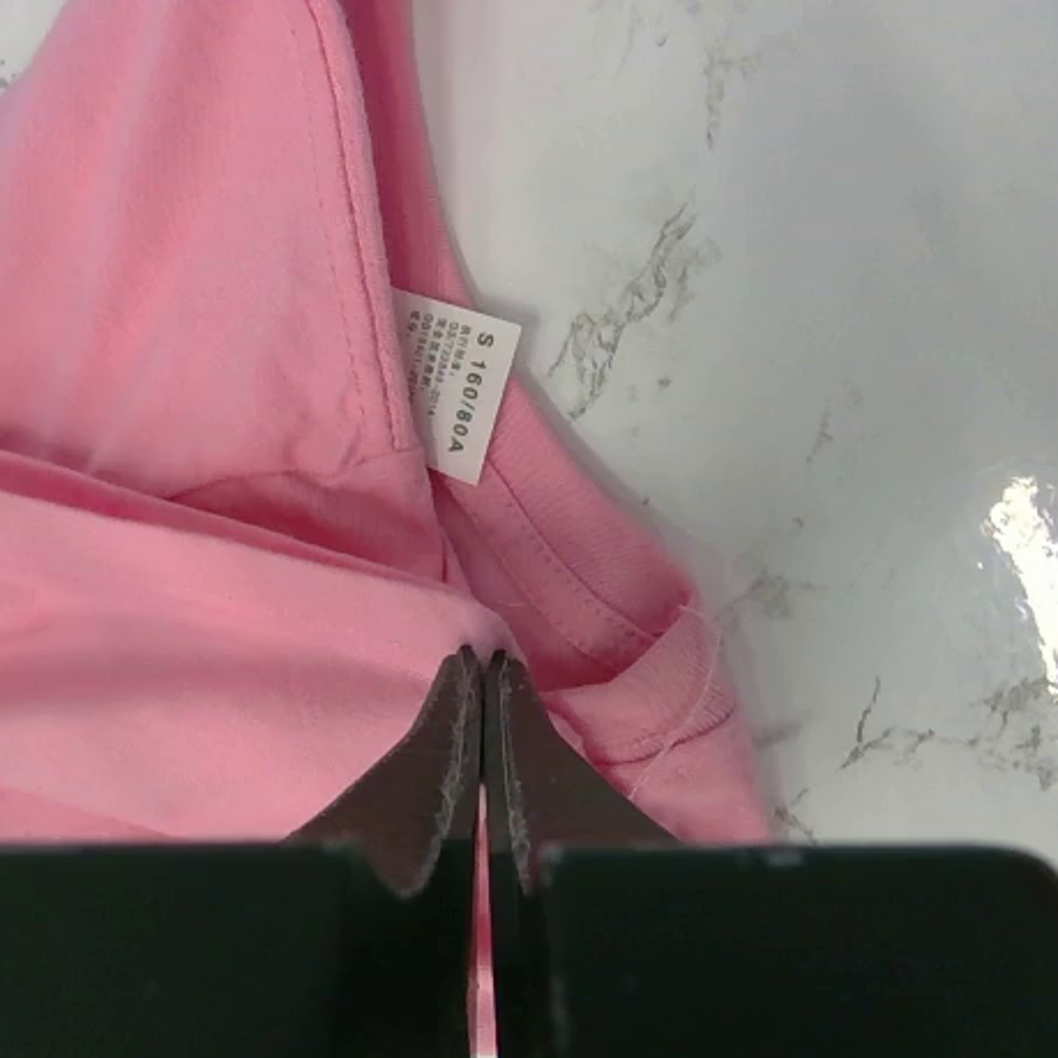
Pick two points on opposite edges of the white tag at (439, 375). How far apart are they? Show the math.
Real span ≈ 2.6 cm
Edge pixels: (421, 441), (459, 307)
Span in pixels = √((459 - 421)² + (441 - 307)²) = 139 px
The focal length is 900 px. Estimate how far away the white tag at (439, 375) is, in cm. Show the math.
Depth = focal length · real span / span in pixels = 900 · 2.6 / 139 = 16.8 cm
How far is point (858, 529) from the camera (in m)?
0.149
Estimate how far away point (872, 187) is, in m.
0.142
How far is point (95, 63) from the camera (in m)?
0.172
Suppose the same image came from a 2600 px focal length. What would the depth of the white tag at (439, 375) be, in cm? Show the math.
Depth = focal length · real span / span in pixels = 2600 · 2.6 / 139 = 48.6 cm
